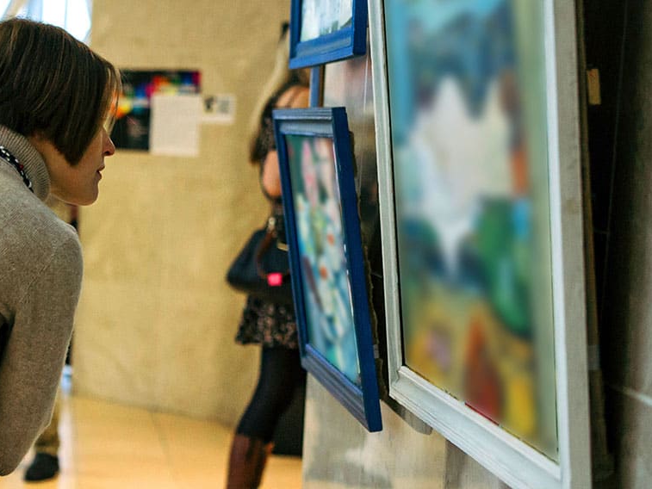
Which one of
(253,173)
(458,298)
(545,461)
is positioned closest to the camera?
(545,461)

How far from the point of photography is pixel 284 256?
12.5 feet

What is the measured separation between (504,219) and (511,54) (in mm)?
208

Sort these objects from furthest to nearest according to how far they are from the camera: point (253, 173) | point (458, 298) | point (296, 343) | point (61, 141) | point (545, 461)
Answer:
point (253, 173) → point (296, 343) → point (61, 141) → point (458, 298) → point (545, 461)

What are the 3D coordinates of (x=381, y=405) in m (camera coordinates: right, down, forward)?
(0.11, 0.33, 2.20)

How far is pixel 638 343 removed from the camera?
122 centimetres

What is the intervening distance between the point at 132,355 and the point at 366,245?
4283mm

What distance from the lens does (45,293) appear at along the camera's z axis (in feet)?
5.61

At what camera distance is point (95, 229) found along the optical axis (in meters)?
6.39

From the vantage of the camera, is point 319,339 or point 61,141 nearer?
point 61,141

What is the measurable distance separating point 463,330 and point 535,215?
37 cm

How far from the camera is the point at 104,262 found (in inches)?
250

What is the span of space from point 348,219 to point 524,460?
659 mm

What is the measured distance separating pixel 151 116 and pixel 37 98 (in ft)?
14.6

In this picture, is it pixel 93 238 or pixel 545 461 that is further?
pixel 93 238

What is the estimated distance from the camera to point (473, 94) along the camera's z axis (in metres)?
1.42

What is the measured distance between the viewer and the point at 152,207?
620 centimetres

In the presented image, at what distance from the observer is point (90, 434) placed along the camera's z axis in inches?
222

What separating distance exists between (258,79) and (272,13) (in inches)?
14.7

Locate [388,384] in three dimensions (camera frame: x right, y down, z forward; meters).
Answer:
(0.12, 0.26, 2.00)

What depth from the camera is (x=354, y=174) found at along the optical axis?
1912 millimetres

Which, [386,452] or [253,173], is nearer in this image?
[386,452]

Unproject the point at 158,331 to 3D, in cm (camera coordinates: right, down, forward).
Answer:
(-99, 51, 619)
